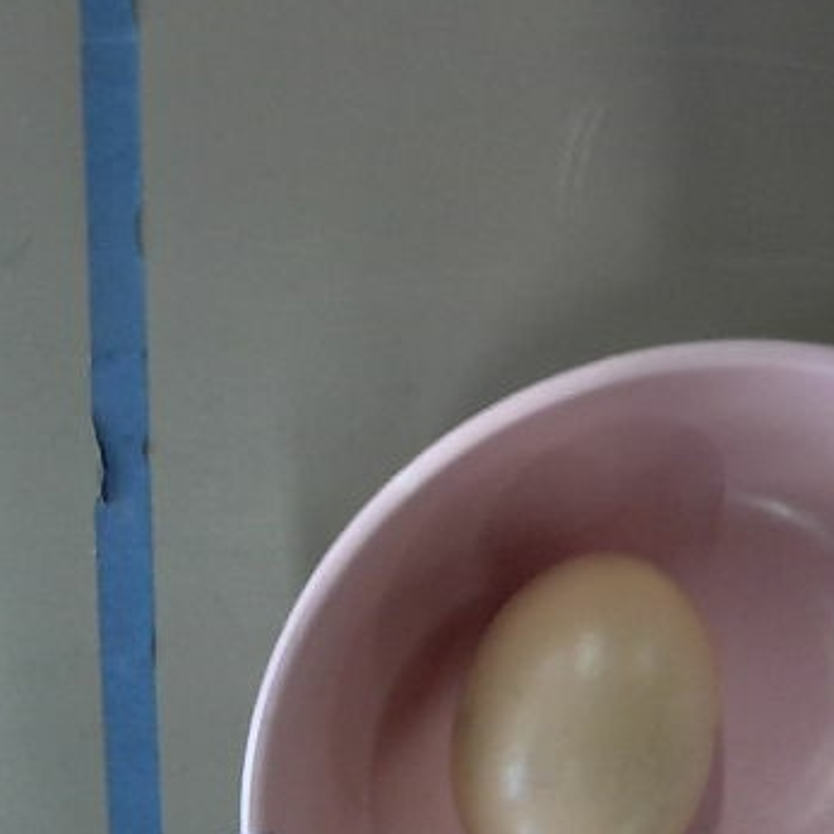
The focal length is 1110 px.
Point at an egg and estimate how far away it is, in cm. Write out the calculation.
Location: (590, 707)
Edges: (455, 733), (715, 733)
Apparent size = 715 - 455 = 260 px
True size: about 4.2 cm
Depth = focal length * true size / apparent size = 1110 * 4.2 / 260 = 17.9 cm
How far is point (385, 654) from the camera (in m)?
0.181
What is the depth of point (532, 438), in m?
0.155
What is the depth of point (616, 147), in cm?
19.4
